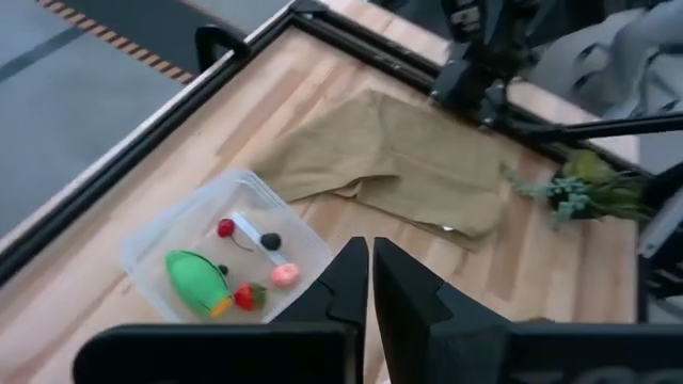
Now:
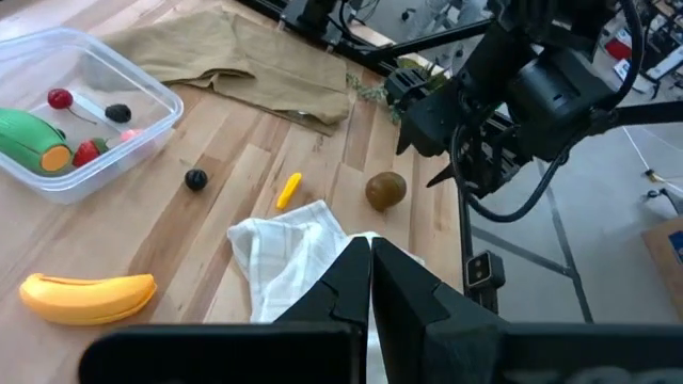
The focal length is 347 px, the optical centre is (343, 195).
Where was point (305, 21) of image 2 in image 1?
[457, 99]
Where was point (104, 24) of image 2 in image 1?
[263, 127]
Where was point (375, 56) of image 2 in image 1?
[537, 137]
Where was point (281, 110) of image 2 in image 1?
[423, 222]
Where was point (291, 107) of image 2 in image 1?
[435, 218]
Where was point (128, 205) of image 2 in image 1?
hidden
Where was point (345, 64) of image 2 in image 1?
[499, 147]
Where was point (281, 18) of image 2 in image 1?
[431, 94]
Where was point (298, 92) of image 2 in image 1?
[443, 193]
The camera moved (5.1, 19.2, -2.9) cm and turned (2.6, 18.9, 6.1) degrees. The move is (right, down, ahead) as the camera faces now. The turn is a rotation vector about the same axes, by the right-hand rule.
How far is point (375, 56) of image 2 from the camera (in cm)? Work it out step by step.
In image 1: (537, 137)
Lens distortion: small
Corrected for the turn = (537, 137) rotated by (-2.6, -18.9, -6.1) degrees = (400, 146)
Shift in y = 146 - 56 = 90 px
Pixels from centre = 146 - 195 = -49 px
Depth = (focal length · move down - pixels from centre · move ahead) / shift = (347 · 19.2 - (-49) · (-2.9)) / 90 = (6662.4 - 142.1) / 90 = 6520.3 / 90 = 72.4 cm
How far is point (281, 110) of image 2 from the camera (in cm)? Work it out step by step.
In image 1: (423, 222)
Lens distortion: small
Corrected for the turn = (423, 222) rotated by (-2.6, -18.9, -6.1) degrees = (311, 235)
Shift in y = 235 - 110 = 125 px
Pixels from centre = 235 - 195 = 40 px
Depth = (focal length · move down - pixels from centre · move ahead) / shift = (347 · 19.2 - 40 · (-2.9)) / 125 = (6662.4 - (-116)) / 125 = 6778.4 / 125 = 54.2 cm
